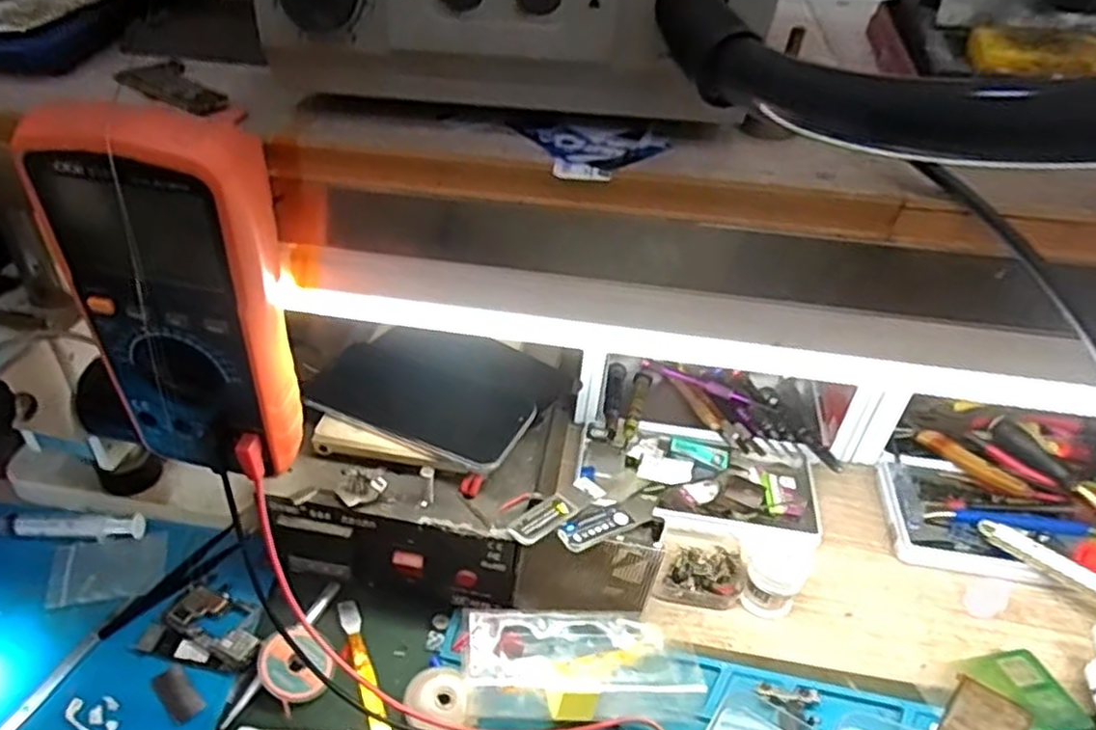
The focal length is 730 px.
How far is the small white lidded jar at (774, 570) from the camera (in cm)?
47.4
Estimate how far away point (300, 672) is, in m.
0.434
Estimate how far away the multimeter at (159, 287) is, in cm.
32.5
